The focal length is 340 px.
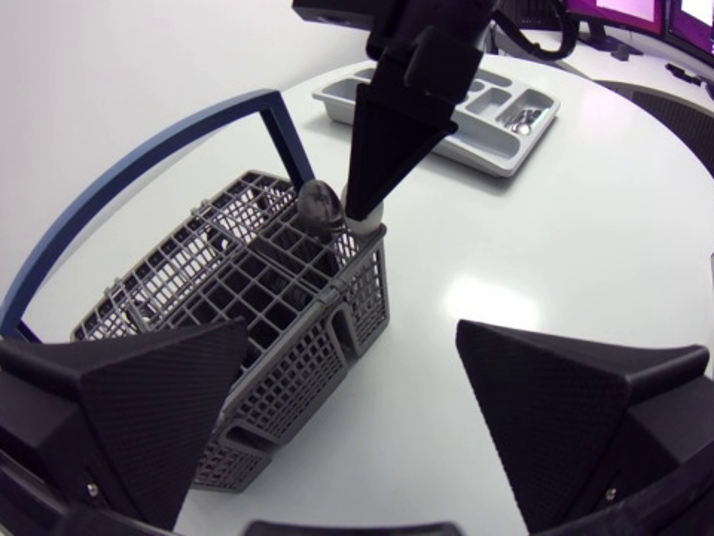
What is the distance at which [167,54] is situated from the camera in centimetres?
44.7

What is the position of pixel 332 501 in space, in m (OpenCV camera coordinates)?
(-0.018, 0.179, 0.214)

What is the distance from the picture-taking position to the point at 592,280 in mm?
293

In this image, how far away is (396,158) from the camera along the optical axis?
0.149 metres

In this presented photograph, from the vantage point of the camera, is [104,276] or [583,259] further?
[104,276]

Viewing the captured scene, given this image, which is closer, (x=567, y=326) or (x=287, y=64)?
(x=567, y=326)

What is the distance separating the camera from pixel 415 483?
0.215m

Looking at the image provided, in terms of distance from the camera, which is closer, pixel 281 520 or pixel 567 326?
pixel 281 520

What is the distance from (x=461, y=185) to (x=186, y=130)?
346mm

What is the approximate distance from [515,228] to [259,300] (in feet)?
0.947

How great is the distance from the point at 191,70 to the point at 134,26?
156 millimetres

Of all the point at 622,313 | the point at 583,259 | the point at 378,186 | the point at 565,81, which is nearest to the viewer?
the point at 378,186

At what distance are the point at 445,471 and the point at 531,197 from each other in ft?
1.074

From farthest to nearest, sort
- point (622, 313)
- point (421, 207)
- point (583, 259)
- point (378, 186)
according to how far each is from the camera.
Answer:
1. point (421, 207)
2. point (583, 259)
3. point (622, 313)
4. point (378, 186)

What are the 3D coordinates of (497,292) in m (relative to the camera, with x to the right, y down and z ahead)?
(0.136, 0.025, 0.306)

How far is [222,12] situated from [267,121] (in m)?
0.544

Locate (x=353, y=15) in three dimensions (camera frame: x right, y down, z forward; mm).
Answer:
(-1, -123, 131)

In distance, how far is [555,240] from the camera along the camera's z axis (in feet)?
1.089

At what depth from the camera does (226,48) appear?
0.539m

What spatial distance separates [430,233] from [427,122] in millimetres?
234

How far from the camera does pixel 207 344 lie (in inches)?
3.12

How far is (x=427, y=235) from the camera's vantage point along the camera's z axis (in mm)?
362

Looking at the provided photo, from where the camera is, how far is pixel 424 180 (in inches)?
16.53
